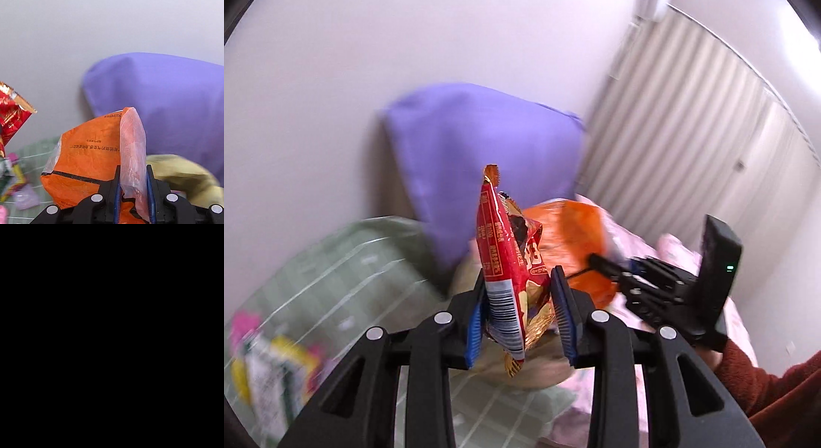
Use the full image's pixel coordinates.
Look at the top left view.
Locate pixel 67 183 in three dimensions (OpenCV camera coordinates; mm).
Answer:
(-48, 70, 131)

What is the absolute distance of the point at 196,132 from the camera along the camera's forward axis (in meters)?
0.30

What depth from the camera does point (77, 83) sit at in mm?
388

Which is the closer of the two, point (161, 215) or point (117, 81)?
point (161, 215)

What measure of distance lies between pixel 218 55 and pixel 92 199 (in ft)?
1.93

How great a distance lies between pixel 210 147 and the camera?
0.32m

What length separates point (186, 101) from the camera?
0.999 ft

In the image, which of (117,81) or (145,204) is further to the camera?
(117,81)

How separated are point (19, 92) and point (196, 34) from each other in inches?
22.40

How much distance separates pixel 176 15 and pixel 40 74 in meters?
0.43

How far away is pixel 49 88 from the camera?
38.0cm

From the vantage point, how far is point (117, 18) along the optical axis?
0.34 m

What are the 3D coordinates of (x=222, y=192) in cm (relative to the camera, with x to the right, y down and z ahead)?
(14.9, 10.6, 13.5)

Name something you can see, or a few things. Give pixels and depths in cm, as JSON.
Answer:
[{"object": "orange plastic bag", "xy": [87, 161], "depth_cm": 14.0}, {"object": "purple pillow", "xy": [192, 106], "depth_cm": 30.3}, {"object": "yellow trash bag", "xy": [189, 176], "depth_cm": 18.6}]

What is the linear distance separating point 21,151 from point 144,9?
0.57 metres

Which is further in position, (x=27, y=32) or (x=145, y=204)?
(x=27, y=32)

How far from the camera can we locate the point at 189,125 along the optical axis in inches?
11.89

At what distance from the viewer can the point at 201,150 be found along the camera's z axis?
0.996ft
